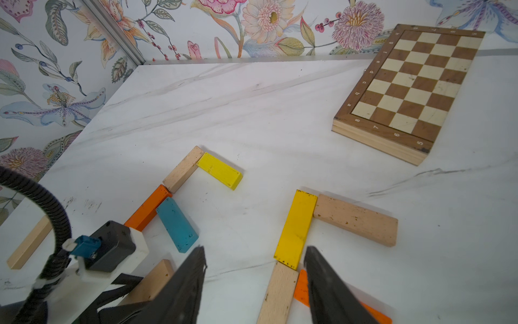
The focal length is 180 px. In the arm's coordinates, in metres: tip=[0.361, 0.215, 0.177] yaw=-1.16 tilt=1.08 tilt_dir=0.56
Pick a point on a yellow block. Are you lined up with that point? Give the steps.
Yellow block: pixel (295, 227)
Where the gripper would land if it went straight down: (288, 274)
Gap right in the picture ≈ 0.015 m
Gap up in the picture ≈ 0.049 m
Picture right, in the arm's axes = (cos(yaw), sin(yaw)) = (cos(-1.16), sin(-1.16)) = (0.399, -0.917)
Picture up, in the arm's axes = (-sin(yaw), cos(yaw)) = (0.917, 0.399)
Move = gap right × picture right + gap up × picture up = 0.015 × (0.399, -0.917) + 0.049 × (0.917, 0.399) = (0.051, 0.006) m
Goal = tip + move = (0.361, 0.215) + (0.051, 0.006) = (0.412, 0.221) m
Distance to move = √(0.051² + 0.006²) = 0.051 m
Lined up (within 0.02 m)? 0.051 ≥ 0.02, so no
